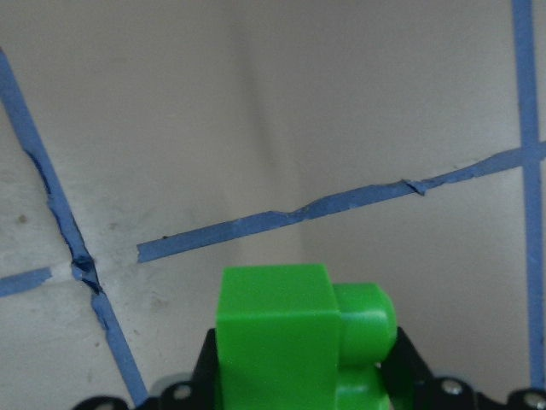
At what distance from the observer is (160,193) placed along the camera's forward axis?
19.8cm

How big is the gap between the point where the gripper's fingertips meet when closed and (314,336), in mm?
43

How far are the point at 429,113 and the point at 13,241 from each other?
218 millimetres

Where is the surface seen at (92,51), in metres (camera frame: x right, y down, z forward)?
(-0.081, -0.068, 0.177)

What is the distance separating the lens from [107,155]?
0.191 m

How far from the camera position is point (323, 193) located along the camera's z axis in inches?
8.08

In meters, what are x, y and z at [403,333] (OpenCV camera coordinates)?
(0.047, 0.047, 0.145)

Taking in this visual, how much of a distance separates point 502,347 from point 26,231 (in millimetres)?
278

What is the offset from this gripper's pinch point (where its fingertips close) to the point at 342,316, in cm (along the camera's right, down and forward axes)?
(1.0, -2.2, -3.4)

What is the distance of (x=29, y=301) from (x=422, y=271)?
8.42 inches

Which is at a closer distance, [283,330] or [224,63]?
[283,330]

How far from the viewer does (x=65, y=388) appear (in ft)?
0.742

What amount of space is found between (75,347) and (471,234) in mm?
228

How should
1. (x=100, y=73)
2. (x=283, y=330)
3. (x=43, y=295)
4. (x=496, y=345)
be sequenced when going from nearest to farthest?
(x=283, y=330)
(x=100, y=73)
(x=43, y=295)
(x=496, y=345)

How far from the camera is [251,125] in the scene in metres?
0.192

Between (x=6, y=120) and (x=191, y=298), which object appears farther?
(x=191, y=298)

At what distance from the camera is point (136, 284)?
0.693 ft

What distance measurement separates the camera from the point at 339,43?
18.5cm

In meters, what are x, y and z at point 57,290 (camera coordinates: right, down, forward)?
(-0.114, 0.045, 0.209)

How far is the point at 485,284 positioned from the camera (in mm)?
229

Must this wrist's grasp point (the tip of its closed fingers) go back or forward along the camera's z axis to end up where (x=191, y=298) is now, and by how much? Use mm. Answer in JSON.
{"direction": "forward", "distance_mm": 56}

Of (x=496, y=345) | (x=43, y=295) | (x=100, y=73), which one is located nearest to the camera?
(x=100, y=73)

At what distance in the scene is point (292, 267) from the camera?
0.469ft

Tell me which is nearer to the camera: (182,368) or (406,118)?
(406,118)

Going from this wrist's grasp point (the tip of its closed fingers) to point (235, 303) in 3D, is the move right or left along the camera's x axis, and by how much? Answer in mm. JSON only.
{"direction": "left", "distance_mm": 24}

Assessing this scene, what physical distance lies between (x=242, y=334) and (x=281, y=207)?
9.5 centimetres

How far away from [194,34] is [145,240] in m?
0.103
